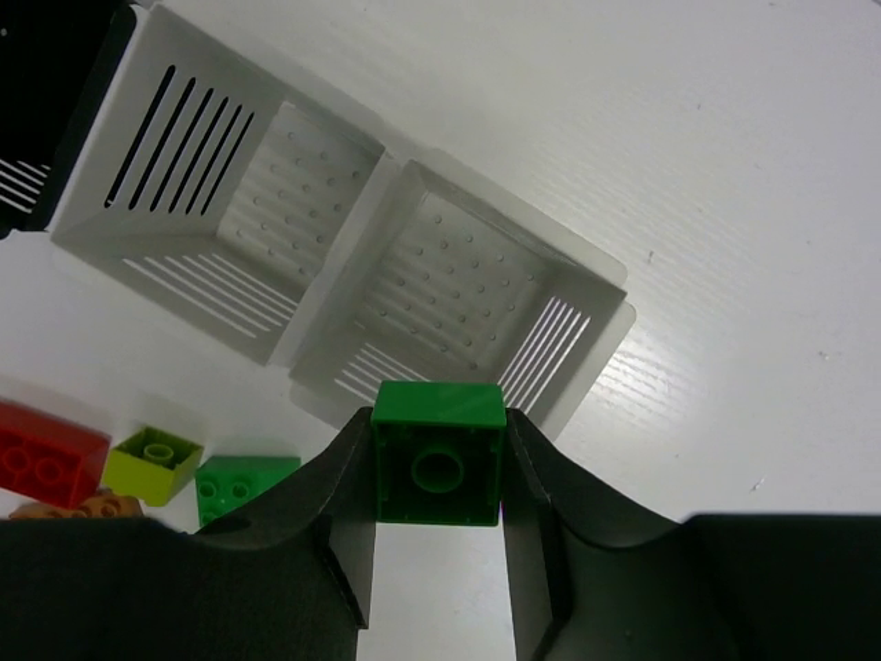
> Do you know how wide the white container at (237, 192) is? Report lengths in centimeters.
7.9 cm
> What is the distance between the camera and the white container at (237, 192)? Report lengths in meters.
0.254 m
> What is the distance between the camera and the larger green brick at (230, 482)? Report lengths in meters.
0.264 m
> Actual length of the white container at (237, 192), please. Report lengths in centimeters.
16.2 cm
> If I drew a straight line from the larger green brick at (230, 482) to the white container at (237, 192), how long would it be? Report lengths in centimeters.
14.0 cm
